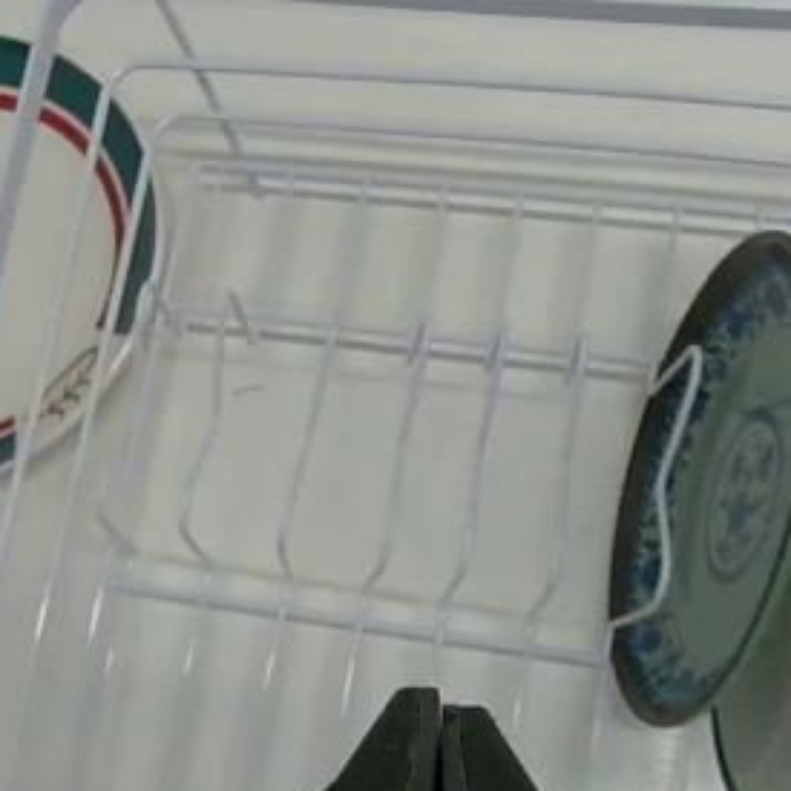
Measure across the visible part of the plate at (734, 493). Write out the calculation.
True span ≈ 14.9 cm
Edge pixels: (674, 722), (768, 233)
Span in the image = √((768 - 674)² + (722 - 233)²) = 498 px
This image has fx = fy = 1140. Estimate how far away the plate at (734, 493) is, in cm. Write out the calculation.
Distance = focal length × true span / span in the image = 1140 × 14.9 / 498 = 34.1 cm
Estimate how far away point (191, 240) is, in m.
0.470
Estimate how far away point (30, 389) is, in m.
0.467
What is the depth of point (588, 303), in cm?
44.0
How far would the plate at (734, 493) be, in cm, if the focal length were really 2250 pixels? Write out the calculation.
Distance = focal length × true span / span in the image = 2250 × 14.9 / 498 = 67.3 cm
